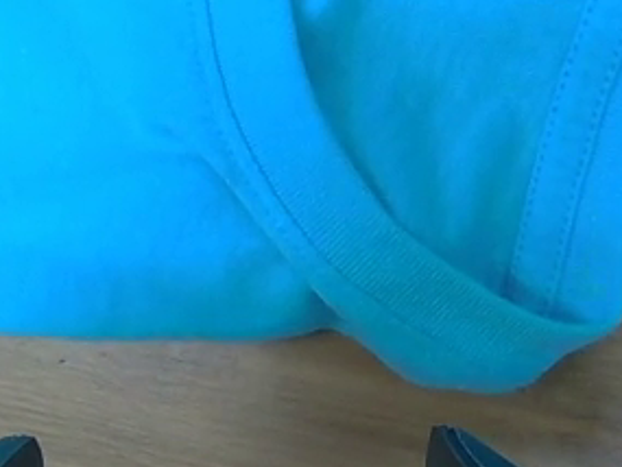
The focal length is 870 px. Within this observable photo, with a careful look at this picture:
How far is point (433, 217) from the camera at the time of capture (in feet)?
0.569

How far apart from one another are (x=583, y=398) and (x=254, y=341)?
7.3 cm

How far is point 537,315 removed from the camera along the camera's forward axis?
163 mm

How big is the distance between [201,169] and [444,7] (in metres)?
0.056

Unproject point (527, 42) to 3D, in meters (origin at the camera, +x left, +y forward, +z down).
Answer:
(-0.041, 0.172, -0.036)

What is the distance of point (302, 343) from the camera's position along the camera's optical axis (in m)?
0.195

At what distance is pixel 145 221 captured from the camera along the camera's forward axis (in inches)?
7.00

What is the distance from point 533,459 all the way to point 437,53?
0.088 m

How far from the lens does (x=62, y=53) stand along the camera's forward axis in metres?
0.184

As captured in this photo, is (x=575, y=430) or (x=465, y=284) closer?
(x=465, y=284)

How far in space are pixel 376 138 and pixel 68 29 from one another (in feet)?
0.225

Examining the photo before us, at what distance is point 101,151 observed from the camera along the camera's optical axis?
18.1 centimetres

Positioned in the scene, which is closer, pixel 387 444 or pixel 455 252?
pixel 455 252

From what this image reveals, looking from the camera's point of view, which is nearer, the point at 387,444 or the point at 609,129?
the point at 609,129

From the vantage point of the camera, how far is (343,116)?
174 millimetres

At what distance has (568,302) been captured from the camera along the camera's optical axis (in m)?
0.169

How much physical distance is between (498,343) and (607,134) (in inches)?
1.78

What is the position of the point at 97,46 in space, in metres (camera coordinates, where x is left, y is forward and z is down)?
(0.044, 0.182, -0.038)

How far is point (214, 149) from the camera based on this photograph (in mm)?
172

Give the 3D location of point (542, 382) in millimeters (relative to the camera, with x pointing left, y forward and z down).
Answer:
(-49, 184, 32)

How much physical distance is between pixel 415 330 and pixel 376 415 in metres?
0.035
